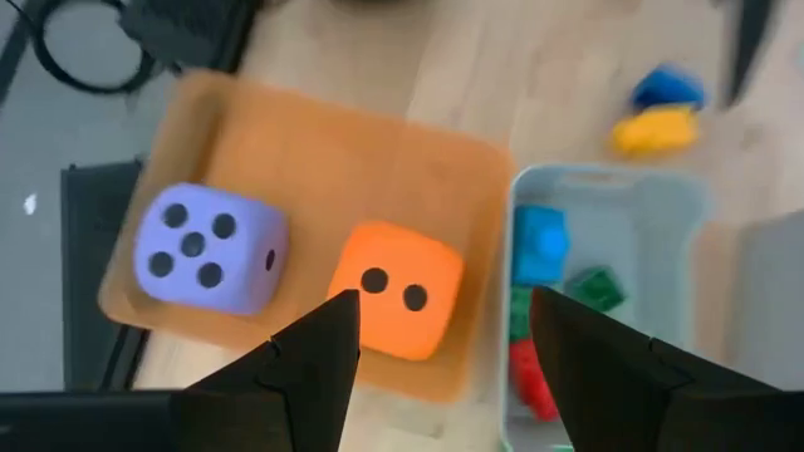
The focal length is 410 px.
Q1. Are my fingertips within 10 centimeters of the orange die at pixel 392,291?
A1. No.

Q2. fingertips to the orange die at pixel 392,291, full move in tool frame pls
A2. Left 1.9 centimeters, down 6.9 centimeters, forward 13.2 centimeters.

